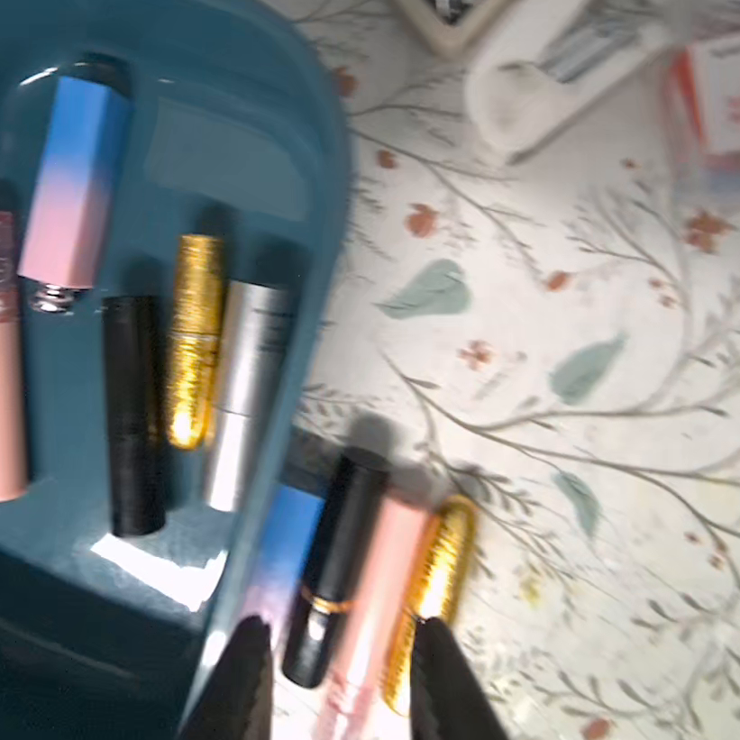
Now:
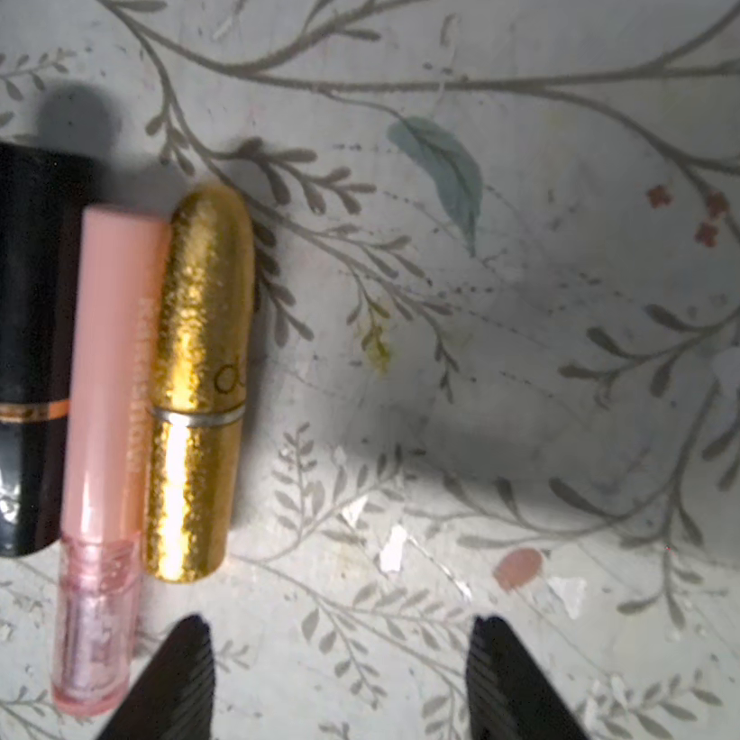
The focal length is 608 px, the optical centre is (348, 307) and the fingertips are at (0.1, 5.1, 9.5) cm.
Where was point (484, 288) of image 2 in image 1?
[594, 568]
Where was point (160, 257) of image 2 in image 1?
[424, 534]
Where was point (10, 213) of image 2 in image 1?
[346, 496]
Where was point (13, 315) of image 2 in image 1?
[336, 549]
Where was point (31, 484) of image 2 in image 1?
[323, 646]
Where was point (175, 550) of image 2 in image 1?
[403, 694]
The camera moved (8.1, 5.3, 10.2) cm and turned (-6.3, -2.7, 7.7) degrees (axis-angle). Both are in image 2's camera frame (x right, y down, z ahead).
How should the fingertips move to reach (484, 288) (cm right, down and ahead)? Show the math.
Same point in image 1: (594, 568)
Lens distortion: small, but non-square pixels can throw off triangulation
Depth by eye ~ 11.9 cm
Right of the camera = (x - centre x) * depth / focal length = (484 - 348) * 11.9 / 608 = 2.7 cm
Down from the camera = (y - centre y) * depth / focal length = (288 - 307) * 11.9 / 608 = -0.4 cm
Offset = (right, down, depth) - fingertips = (2.7, -0.4, 11.9) - (0.1, 5.1, 9.5) = (2.6, -5.5, 2.4) cm
Between the fingers? no
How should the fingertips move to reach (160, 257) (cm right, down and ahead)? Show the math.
Same point in image 1: (424, 534)
Lens distortion: small
With the camera's turn undone = (424, 534) rotated by (6.3, 2.7, -7.7) degrees = (475, 449)
Shift in x = 475 - 160 = 315 px
Pixels from centre = 475 - 348 = 127 px
Depth = (focal length * move right - pixels from centre * move ahead) / shift = (608 * 8.1 - 127 * 10.2) / 315 = (4924.8 - 1295.4) / 315 = 3629.4 / 315 = 11.5 cm
Right of the camera = (x - centre x) * depth / focal length = (160 - 348) * 11.5 / 608 = -3.6 cm
Down from the camera = (y - centre y) * depth / focal length = (257 - 307) * 11.5 / 608 = -0.9 cm
Offset = (right, down, depth) - fingertips = (-3.6, -0.9, 11.5) - (0.1, 5.1, 9.5) = (-3.7, -6.0, 2.0) cm
Between the fingers? no
